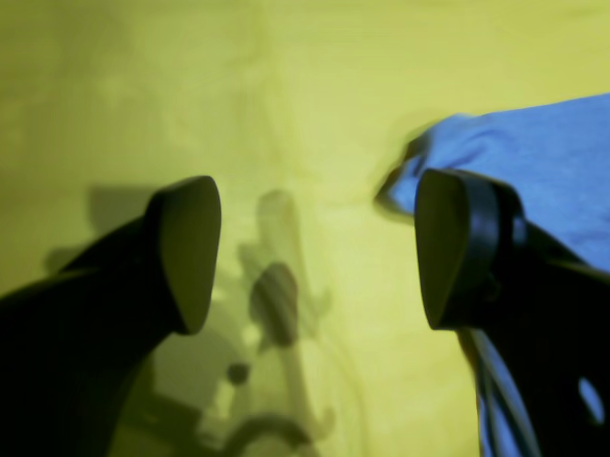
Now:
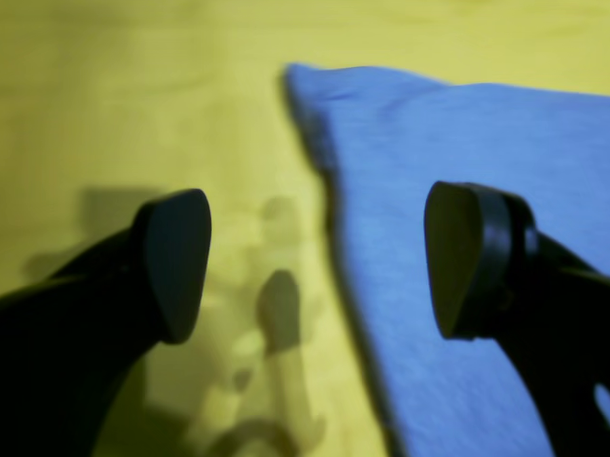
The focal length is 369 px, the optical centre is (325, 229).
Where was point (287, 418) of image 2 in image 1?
[297, 411]
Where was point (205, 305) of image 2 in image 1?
[213, 297]
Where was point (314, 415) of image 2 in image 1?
[320, 408]
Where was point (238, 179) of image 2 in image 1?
[245, 176]
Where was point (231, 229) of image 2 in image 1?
[238, 225]
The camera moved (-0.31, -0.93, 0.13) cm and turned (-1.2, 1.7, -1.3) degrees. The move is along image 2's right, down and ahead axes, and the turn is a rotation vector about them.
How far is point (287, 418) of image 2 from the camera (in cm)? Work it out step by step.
Same point in image 1: (297, 411)
Lens distortion: small
With the camera's turn undone = (297, 411) rotated by (1.2, -1.7, 1.3) degrees = (282, 401)
Shift in y = 401 - 418 = -17 px
Pixels from centre = 401 - 229 = 172 px
Depth = (focal length × move down - pixels from centre × move ahead) / shift = (369 × (-0.93) - 172 × 0.13) / (-17) = (-343.17 - 22.36) / (-17) = -365.53 / (-17) = 21.5 cm
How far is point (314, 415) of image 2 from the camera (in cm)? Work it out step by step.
Same point in image 1: (320, 408)
Lens distortion: small
With the camera's turn undone = (320, 408) rotated by (1.2, -1.7, 1.3) degrees = (305, 398)
Shift in y = 398 - 415 = -17 px
Pixels from centre = 398 - 229 = 169 px
Depth = (focal length × move down - pixels from centre × move ahead) / shift = (369 × (-0.93) - 169 × 0.13) / (-17) = (-343.17 - 21.97) / (-17) = -365.14 / (-17) = 21.5 cm
